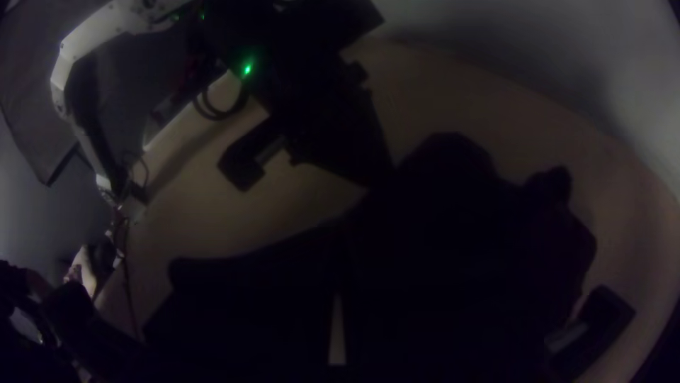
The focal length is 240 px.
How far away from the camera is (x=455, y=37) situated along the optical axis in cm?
45.6

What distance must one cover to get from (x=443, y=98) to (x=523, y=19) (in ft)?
0.820

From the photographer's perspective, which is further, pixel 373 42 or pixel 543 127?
pixel 373 42

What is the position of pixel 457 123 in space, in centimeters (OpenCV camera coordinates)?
(15.9, -5.3, 30.0)

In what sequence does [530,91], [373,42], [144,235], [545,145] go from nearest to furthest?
[545,145] < [530,91] < [144,235] < [373,42]

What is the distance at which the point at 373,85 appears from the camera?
1.326ft

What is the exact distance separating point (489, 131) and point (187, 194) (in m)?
0.510

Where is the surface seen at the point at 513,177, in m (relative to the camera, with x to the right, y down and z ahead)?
(0.199, 0.017, 0.229)

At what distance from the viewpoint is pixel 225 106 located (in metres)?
0.550

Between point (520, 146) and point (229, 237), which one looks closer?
point (520, 146)

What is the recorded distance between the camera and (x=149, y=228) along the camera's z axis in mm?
376

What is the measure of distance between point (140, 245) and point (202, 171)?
0.733 feet

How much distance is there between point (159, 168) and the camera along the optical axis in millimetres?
496

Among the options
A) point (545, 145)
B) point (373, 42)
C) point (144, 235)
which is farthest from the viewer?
point (373, 42)

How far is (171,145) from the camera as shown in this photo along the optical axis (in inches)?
21.35

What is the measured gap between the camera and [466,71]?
1.172 ft

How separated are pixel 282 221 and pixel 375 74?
301 millimetres

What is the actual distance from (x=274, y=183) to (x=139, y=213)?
37.5 cm

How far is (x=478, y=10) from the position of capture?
359mm

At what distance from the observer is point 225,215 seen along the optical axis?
1.085ft

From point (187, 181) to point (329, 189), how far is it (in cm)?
31.4

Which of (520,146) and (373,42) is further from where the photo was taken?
(373,42)

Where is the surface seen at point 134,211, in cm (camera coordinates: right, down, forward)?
(-46.5, 11.1, 39.2)
